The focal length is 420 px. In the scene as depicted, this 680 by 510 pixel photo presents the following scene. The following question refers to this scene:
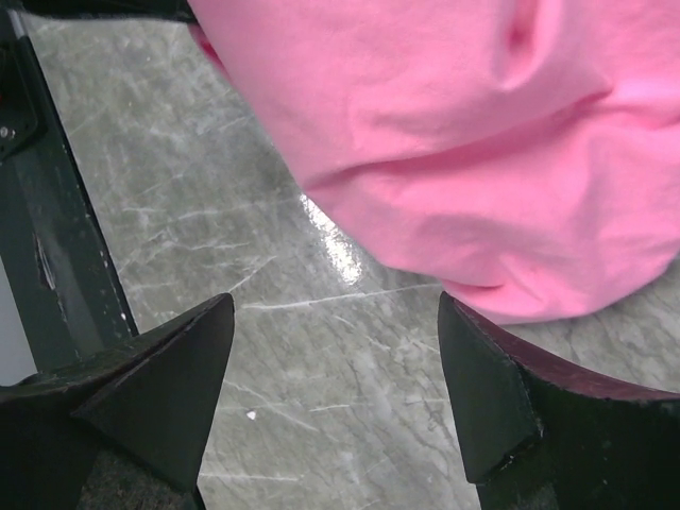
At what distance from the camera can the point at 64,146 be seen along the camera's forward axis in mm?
406

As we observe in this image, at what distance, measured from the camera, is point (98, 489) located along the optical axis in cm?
7.3

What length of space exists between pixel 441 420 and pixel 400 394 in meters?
0.031

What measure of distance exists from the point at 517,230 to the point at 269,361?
0.666ft

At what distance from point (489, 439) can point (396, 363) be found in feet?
0.627

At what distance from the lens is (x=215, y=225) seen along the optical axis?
340 millimetres

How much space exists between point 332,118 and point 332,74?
18mm

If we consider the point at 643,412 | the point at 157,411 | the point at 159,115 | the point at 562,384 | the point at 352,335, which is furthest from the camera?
the point at 159,115

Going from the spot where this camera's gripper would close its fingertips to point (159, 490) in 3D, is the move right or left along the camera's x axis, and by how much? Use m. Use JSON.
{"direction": "left", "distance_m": 0.037}

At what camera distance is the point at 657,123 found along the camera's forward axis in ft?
0.670

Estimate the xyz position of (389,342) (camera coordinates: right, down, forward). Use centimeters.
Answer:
(2.8, 6.1, 28.5)

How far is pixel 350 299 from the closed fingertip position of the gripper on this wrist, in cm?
14.8

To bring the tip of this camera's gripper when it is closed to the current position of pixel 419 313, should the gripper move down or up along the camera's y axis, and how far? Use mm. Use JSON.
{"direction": "down", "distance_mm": 22}

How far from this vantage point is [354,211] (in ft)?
0.673

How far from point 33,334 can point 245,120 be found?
0.294 metres

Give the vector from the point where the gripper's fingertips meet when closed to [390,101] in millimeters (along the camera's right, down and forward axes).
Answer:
(23, -81, 22)

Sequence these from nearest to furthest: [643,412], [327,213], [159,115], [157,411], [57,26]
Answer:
[643,412] → [157,411] → [327,213] → [159,115] → [57,26]

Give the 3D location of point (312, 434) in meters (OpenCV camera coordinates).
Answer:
(-0.026, 0.130, 0.299)

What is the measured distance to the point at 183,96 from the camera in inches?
14.21

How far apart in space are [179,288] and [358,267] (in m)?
0.159

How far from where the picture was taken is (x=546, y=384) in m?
0.071

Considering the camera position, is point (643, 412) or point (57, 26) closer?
point (643, 412)

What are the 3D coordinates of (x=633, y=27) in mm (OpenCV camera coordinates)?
(135, -107, 196)

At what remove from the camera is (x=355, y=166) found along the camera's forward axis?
18.7 centimetres

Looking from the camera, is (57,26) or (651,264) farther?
(57,26)

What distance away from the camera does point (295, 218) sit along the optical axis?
315 mm

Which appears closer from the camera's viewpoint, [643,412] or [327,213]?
[643,412]
